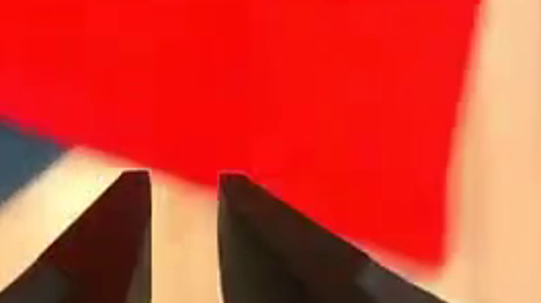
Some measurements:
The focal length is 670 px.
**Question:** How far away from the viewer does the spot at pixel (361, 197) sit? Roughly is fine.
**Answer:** 10 inches

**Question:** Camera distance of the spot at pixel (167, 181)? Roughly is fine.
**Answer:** 8 inches

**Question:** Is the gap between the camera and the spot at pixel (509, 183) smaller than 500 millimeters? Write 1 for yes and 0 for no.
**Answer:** 1

